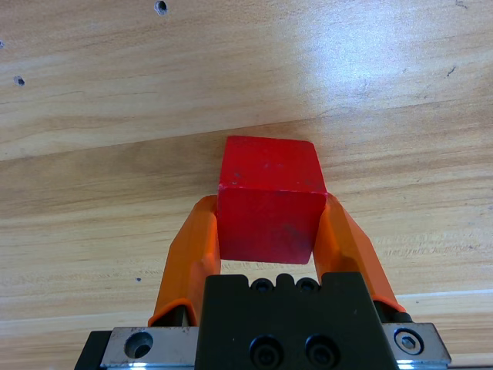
> From where this photo was taken, how far away is the red cube? Use a full sentence.
Measured from the camera, the red cube is 11.4 cm away.
> What's the actual width across the red cube? Use a full sentence.
The red cube is roughly 4.1 cm across.
